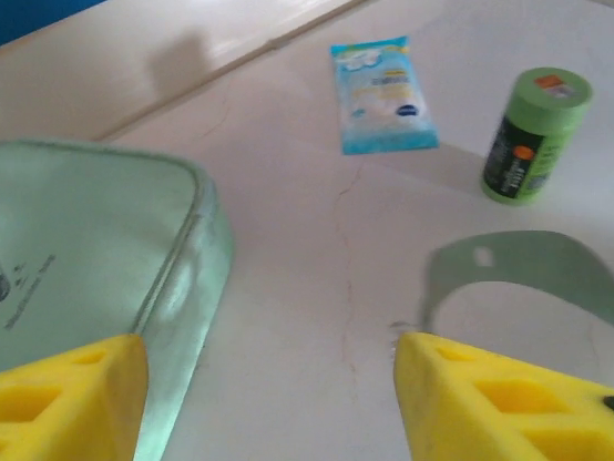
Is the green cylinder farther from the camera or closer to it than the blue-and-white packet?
closer

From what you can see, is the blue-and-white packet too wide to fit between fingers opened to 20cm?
nope

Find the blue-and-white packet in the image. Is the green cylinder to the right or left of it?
right

